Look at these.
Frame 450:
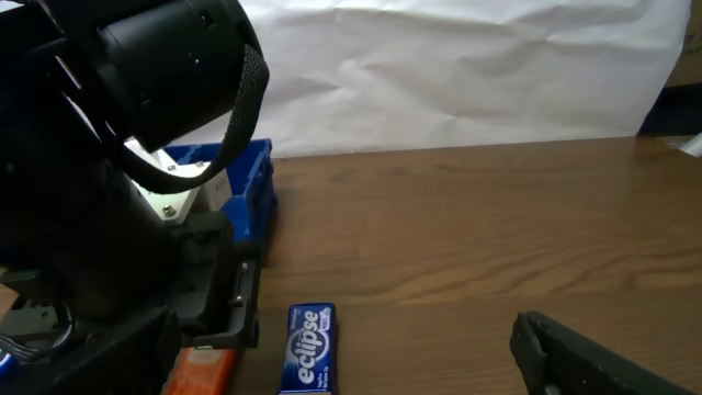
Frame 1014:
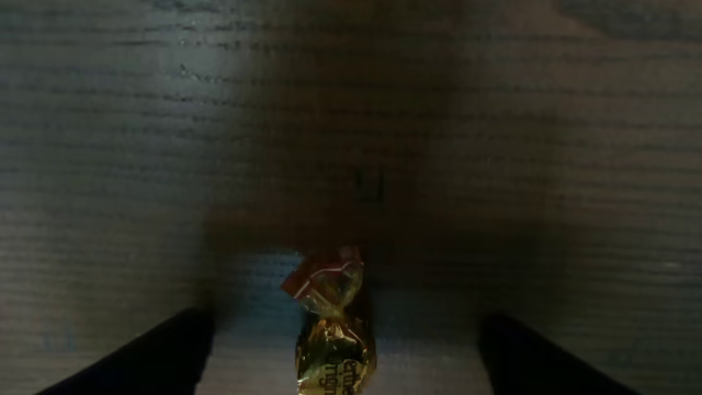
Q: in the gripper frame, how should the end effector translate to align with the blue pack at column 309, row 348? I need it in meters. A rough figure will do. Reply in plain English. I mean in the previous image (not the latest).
Getting the TCP in line with the blue pack at column 309, row 348 takes 0.03 m left and 0.14 m down.
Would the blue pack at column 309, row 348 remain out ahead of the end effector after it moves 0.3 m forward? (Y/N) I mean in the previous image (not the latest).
N
